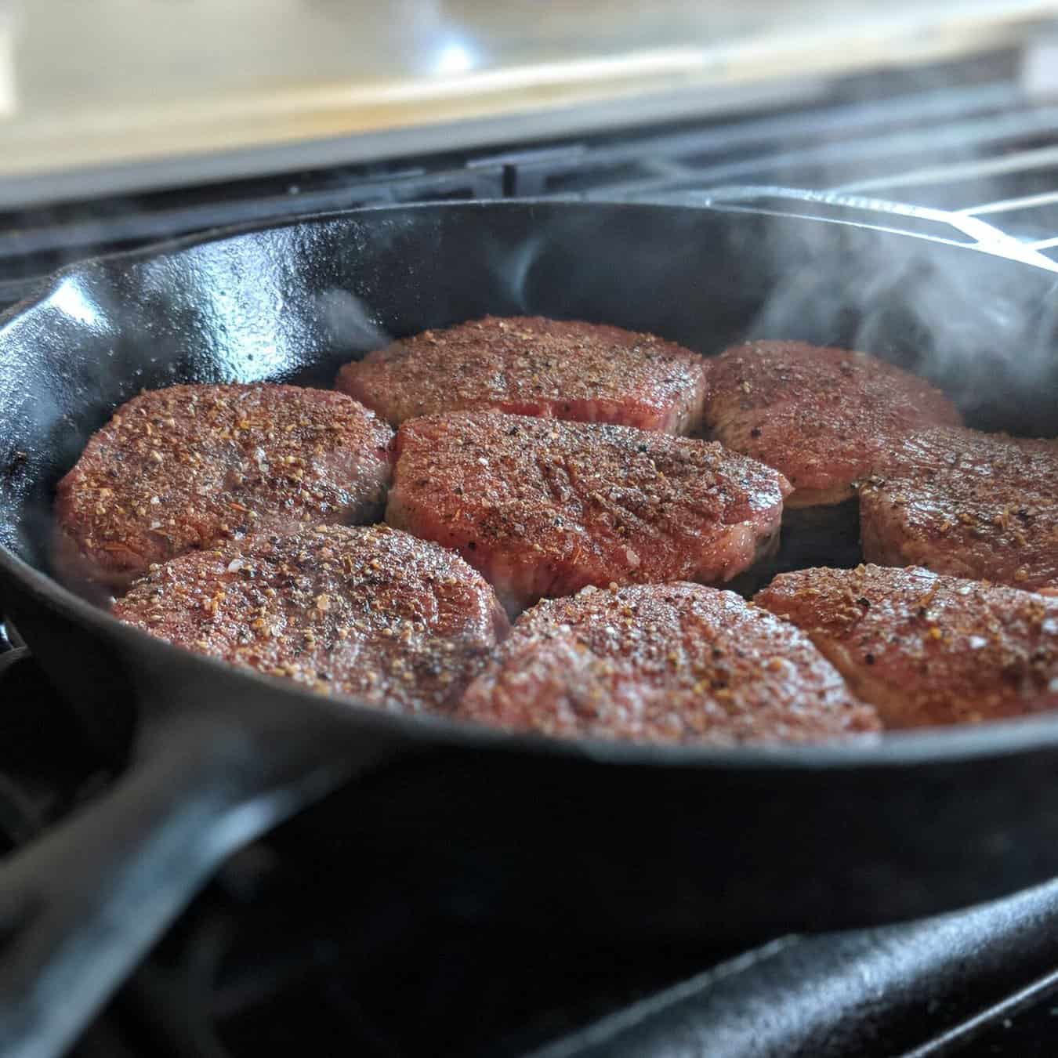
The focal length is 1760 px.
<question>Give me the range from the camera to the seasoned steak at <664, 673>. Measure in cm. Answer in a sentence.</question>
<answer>Relative to the camera, the seasoned steak at <664, 673> sits at a depth of 38.2 cm.</answer>
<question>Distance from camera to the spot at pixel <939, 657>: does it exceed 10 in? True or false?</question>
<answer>true</answer>
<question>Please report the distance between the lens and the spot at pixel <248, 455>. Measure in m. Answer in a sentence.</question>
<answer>In this image, the depth of the spot at pixel <248, 455> is roughly 0.484 m.</answer>
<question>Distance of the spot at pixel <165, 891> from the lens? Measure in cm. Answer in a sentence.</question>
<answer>Along the camera's viewing axis, the spot at pixel <165, 891> is 28.9 cm out.</answer>
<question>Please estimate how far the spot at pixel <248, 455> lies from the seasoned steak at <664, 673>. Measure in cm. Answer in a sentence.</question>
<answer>The distance of the spot at pixel <248, 455> from the seasoned steak at <664, 673> is about 15.6 cm.</answer>
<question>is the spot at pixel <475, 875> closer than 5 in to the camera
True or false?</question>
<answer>false</answer>
